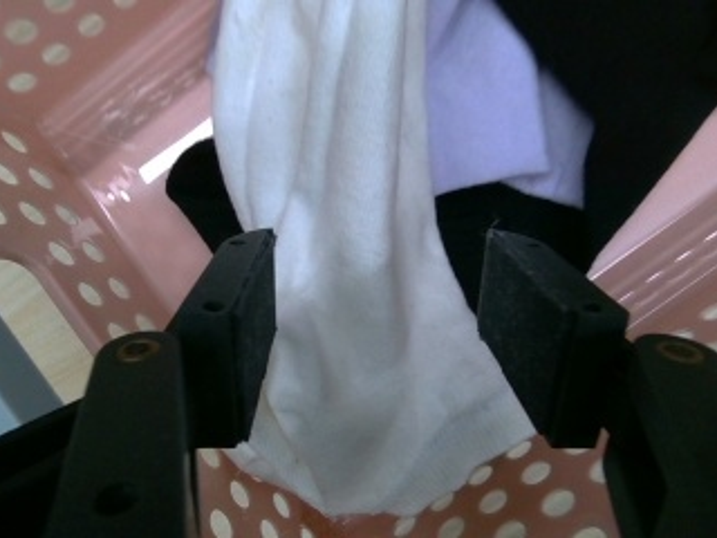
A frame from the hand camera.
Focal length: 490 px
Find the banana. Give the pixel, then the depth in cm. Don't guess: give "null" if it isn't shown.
null

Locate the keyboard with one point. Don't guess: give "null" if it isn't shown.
null

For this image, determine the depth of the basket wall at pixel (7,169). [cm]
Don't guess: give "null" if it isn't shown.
14.7 cm

